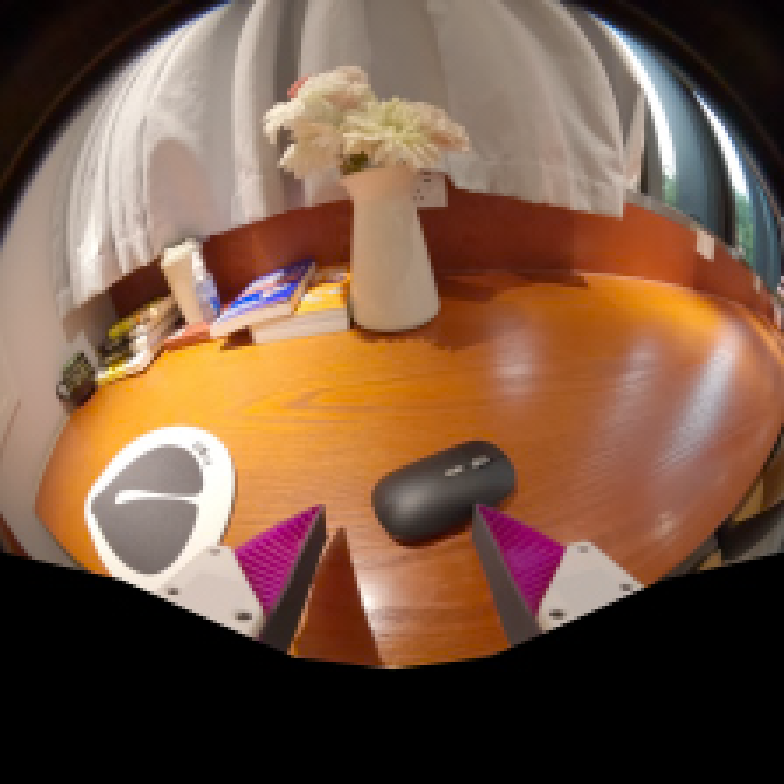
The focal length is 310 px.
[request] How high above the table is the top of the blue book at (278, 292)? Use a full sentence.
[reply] The top of the blue book at (278, 292) is 0.063 metres above the table.
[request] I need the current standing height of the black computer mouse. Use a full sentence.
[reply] As it sits, the black computer mouse is 0.031 metres tall.
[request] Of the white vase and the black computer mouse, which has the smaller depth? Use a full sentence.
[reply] Comparing the white vase and the black computer mouse, the smaller distance from the camera belongs to the black computer mouse.
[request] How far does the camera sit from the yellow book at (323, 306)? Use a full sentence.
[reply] From the lens, the yellow book at (323, 306) is about 0.417 metres away.
